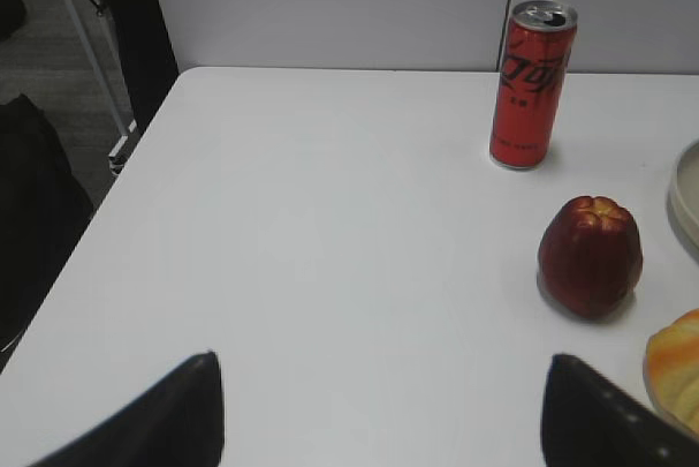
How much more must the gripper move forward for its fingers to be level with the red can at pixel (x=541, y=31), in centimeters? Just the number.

38.8

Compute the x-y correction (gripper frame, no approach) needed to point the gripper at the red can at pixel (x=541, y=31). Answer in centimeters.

13.2 to the right, 7.4 up

